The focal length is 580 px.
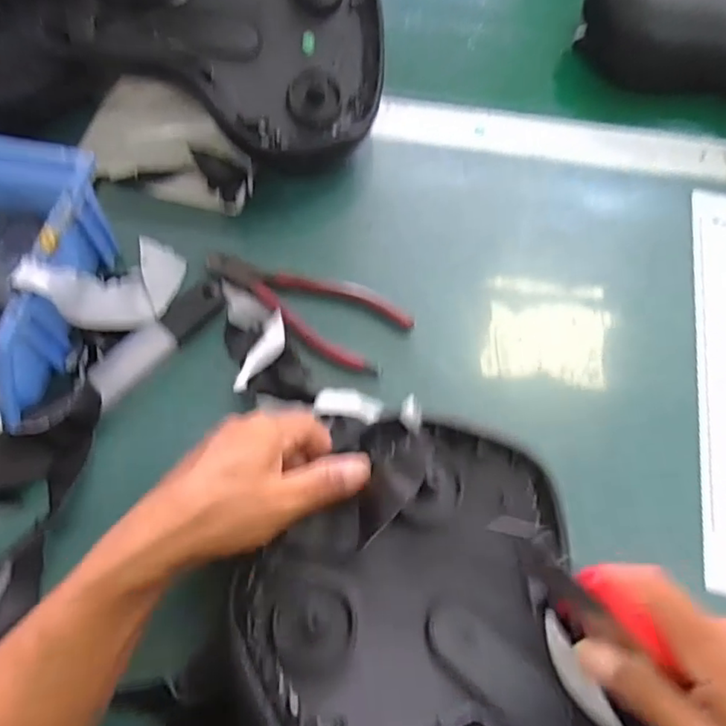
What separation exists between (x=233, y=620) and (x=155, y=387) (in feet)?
0.550

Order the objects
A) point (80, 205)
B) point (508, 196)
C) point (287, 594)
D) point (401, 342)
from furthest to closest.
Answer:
point (508, 196), point (401, 342), point (80, 205), point (287, 594)

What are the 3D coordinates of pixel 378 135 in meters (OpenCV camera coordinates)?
(0.012, -0.194, 0.489)

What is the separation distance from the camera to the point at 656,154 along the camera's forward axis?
497 millimetres

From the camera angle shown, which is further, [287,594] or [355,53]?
[355,53]

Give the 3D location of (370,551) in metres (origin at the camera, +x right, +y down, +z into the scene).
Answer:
(0.003, 0.097, 0.309)

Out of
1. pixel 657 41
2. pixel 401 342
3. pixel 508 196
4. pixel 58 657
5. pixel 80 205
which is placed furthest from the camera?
pixel 657 41

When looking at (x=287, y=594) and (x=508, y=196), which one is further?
(x=508, y=196)

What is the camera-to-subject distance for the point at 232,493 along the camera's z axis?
0.280 m

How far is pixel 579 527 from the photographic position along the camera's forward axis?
1.296 feet

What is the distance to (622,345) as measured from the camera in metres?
0.421

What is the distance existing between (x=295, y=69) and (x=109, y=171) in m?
0.171

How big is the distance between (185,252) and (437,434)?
23.9 cm

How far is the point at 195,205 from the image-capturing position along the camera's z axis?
0.453 m

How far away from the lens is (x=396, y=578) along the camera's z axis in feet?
1.002

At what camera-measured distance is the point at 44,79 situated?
411 millimetres

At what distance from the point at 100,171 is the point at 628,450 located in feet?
1.454

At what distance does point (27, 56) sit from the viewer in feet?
1.439

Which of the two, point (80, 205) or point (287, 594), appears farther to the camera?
point (80, 205)

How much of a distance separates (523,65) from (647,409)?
1.145ft

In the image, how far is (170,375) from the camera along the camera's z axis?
0.391 meters

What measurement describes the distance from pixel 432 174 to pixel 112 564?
0.370 metres

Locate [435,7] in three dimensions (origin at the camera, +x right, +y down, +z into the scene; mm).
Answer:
(73, -362, 583)
